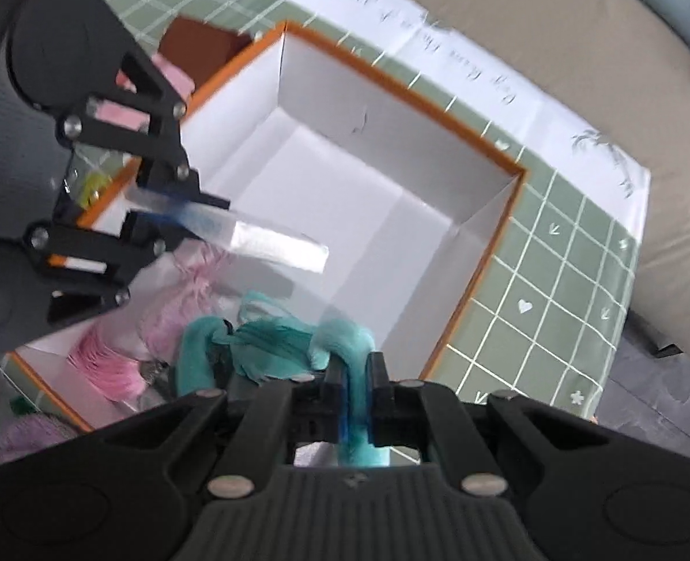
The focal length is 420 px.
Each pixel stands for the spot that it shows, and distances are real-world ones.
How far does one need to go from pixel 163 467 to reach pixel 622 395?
3.498 feet

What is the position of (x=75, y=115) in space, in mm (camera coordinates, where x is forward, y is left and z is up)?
(119, 92, 55)

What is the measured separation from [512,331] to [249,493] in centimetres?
36.0

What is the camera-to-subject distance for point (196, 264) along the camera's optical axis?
298mm

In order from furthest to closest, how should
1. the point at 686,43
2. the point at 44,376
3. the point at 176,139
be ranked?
the point at 686,43
the point at 44,376
the point at 176,139

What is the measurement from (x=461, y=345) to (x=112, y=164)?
350 millimetres

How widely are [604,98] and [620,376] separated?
26.19 inches

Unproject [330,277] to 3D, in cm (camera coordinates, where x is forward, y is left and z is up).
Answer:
(35.4, 1.2, 0.3)

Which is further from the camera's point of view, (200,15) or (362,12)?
(362,12)

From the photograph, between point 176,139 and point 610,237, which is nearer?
point 176,139

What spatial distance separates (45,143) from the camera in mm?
112

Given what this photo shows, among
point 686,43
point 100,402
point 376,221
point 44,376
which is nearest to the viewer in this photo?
point 44,376

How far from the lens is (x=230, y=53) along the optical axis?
0.387m

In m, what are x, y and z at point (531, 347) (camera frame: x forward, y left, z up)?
(0.373, -0.172, -0.064)

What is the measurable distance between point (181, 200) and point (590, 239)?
1.375ft

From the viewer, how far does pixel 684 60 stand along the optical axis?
0.601 m

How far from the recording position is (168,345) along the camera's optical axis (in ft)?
0.929

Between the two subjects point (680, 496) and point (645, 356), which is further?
point (645, 356)

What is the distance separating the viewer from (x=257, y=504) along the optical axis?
5.2 centimetres

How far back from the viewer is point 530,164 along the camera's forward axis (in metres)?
0.432

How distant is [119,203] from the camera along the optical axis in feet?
0.772

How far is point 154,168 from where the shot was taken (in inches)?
6.37

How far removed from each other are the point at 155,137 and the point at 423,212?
0.272 metres
